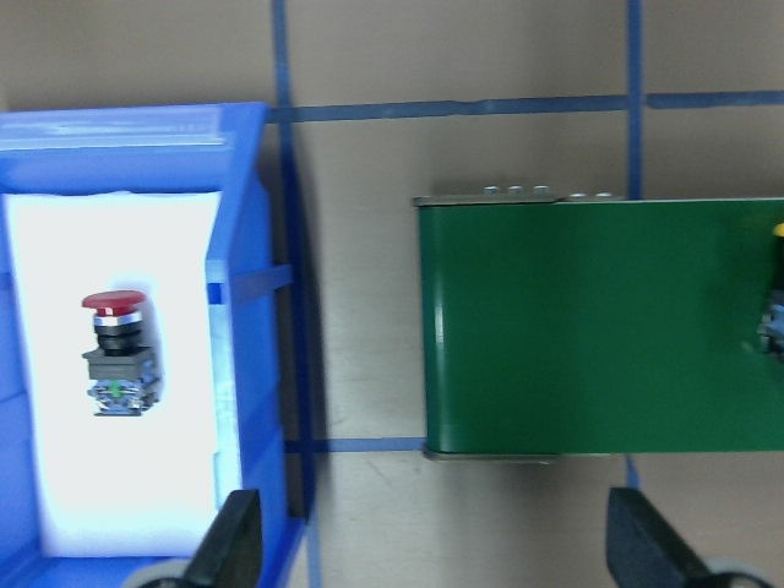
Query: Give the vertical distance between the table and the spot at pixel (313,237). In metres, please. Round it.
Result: 0.00 m
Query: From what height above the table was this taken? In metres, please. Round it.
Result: 0.41 m
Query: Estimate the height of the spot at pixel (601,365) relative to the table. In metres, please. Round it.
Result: 0.07 m
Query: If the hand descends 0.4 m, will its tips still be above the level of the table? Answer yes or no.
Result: no
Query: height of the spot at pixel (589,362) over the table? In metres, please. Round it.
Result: 0.07 m
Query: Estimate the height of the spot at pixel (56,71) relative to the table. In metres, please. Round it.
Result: 0.00 m
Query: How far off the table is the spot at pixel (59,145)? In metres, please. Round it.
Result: 0.06 m
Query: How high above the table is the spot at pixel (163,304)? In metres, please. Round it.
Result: 0.03 m
